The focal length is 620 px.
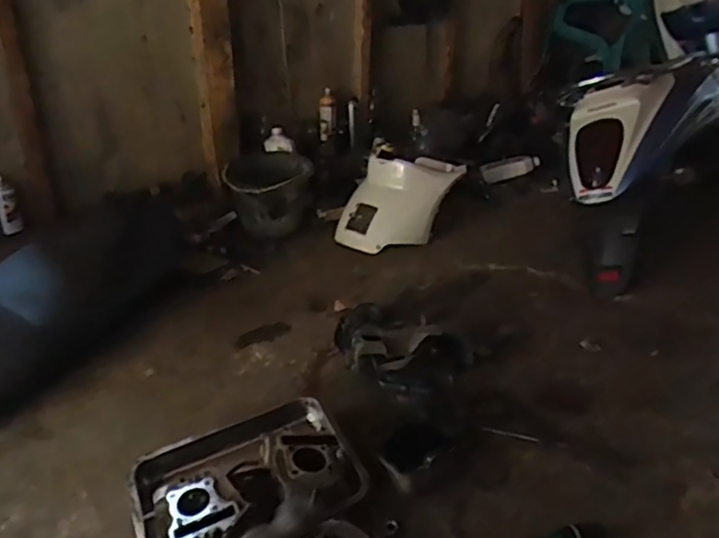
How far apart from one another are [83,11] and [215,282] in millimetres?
830

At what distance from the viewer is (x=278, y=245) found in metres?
1.835

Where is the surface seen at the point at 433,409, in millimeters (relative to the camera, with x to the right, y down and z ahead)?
(131, 248, 1098)

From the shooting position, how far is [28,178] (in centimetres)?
169.7

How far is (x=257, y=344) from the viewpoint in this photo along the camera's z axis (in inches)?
56.14

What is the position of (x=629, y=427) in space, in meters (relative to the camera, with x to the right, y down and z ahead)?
(0.484, 0.285, 1.116)

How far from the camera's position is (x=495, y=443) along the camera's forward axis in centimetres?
108.5

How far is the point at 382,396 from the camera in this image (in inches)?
47.16

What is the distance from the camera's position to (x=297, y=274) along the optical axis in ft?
5.608

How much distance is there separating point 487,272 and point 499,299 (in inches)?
4.09

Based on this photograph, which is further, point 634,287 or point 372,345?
point 634,287

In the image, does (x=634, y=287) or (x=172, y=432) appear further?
(x=634, y=287)

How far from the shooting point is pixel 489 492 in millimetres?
984

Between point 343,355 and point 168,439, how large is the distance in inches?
15.40

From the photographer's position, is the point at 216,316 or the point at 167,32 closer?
the point at 216,316

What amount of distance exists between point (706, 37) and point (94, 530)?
2320mm

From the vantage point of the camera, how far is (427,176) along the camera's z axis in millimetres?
1869

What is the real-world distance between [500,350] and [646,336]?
11.90 inches

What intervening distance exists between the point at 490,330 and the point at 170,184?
118.4 centimetres

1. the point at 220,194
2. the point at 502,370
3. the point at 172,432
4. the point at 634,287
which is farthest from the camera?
the point at 220,194

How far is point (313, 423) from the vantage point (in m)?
1.135

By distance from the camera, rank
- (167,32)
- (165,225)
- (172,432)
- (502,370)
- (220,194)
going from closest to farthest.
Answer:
1. (172,432)
2. (502,370)
3. (165,225)
4. (167,32)
5. (220,194)

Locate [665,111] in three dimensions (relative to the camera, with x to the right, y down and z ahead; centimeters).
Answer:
(76.0, -39.3, 154.7)
